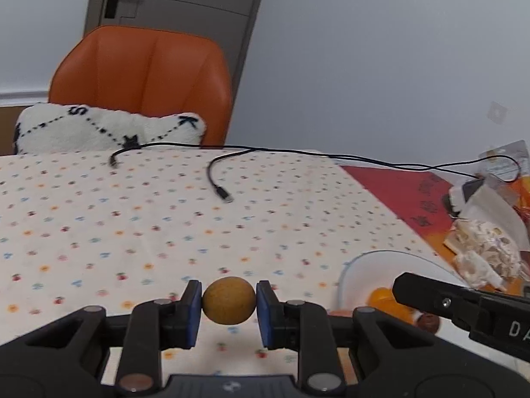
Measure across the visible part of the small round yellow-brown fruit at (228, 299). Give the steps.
Actual span ~ 2.4 cm
Opposite edges: (228, 276), (228, 325)
Apparent span = 325 - 276 = 49 px
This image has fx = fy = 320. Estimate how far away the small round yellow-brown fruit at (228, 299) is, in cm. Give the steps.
Depth = focal length * actual span / apparent span = 320 * 2.4 / 49 = 15.7 cm
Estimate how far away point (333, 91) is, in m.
1.151
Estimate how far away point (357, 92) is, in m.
1.052
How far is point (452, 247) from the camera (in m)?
0.415
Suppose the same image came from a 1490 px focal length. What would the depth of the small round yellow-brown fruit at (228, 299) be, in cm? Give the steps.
Depth = focal length * actual span / apparent span = 1490 * 2.4 / 49 = 73.0 cm
